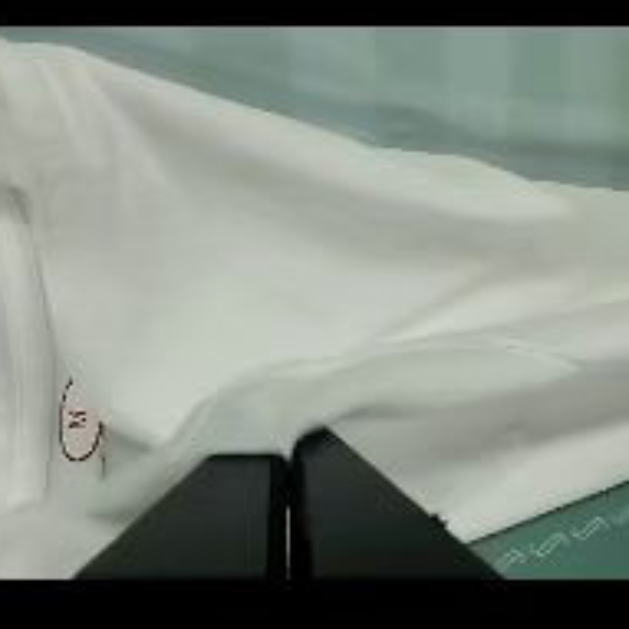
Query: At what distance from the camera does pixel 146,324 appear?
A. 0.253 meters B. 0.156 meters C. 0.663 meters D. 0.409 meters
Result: A
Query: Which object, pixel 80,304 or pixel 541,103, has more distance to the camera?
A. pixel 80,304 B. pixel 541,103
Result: B
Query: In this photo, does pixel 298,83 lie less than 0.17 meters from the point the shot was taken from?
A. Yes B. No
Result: B
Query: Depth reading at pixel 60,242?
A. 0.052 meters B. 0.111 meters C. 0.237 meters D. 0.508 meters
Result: C
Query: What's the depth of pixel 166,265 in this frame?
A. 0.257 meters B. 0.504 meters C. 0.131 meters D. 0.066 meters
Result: A
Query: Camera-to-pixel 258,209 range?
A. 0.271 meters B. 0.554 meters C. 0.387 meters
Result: A
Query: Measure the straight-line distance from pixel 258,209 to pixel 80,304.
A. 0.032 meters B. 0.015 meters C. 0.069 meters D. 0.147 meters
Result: C
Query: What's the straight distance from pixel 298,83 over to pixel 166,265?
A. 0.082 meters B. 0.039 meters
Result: A
